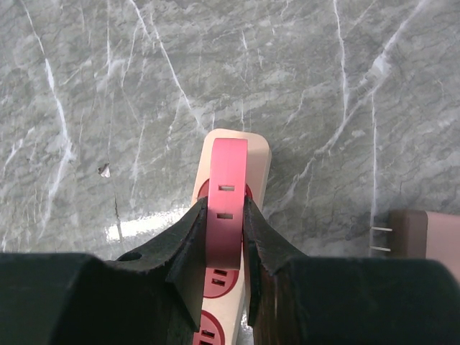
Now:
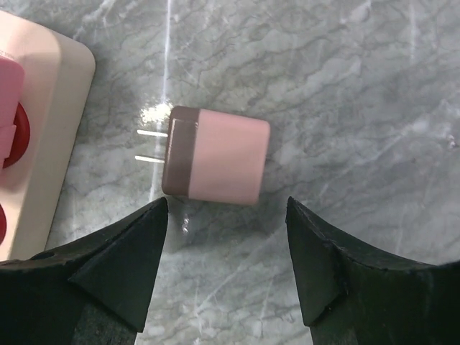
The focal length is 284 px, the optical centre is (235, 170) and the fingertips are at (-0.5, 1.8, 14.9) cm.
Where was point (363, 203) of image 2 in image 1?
out of view
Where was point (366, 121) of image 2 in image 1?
out of view
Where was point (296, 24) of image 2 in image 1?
out of view
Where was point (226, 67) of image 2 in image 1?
[420, 178]
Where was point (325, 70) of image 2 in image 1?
out of view
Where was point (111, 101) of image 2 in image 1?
[334, 206]
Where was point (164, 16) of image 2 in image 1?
[371, 147]
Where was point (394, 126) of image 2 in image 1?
out of view
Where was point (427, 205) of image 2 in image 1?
out of view
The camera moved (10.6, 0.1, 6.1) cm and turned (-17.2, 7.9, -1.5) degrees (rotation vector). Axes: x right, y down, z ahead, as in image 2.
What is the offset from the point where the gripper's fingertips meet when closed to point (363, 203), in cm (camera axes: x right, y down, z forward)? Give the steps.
Same point in image 1: out of view, so can't triangulate
Depth ~ 15.5 cm
Right of the camera = (x - centre x) * depth / focal length = (363 - 235) * 15.5 / 284 = 7.0 cm
Down from the camera = (y - centre y) * depth / focal length = (203 - 170) * 15.5 / 284 = 1.8 cm
From the fingertips = (right, down, depth) - fingertips = (7.0, 1.8, 15.5) - (-0.5, 1.8, 14.9) = (7.5, 0.0, 0.6) cm
Between the fingers? no
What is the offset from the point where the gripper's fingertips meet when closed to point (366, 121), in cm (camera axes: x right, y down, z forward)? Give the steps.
Same point in image 1: out of view, so can't triangulate
Depth ~ 14.8 cm
Right of the camera = (x - centre x) * depth / focal length = (366 - 235) * 14.8 / 284 = 6.8 cm
Down from the camera = (y - centre y) * depth / focal length = (121 - 170) * 14.8 / 284 = -2.6 cm
From the fingertips = (right, down, depth) - fingertips = (6.8, -2.6, 14.8) - (-0.5, 1.8, 14.9) = (7.3, -4.4, -0.1) cm
Between the fingers? no
